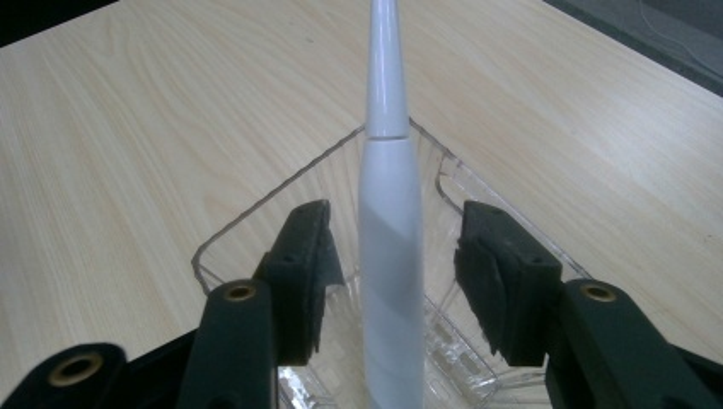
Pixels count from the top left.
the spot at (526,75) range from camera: 0.301 meters
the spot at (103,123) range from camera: 0.300 meters
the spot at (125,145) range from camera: 0.287 meters
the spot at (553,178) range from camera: 0.253 meters
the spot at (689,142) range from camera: 0.261 meters
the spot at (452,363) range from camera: 0.198 meters
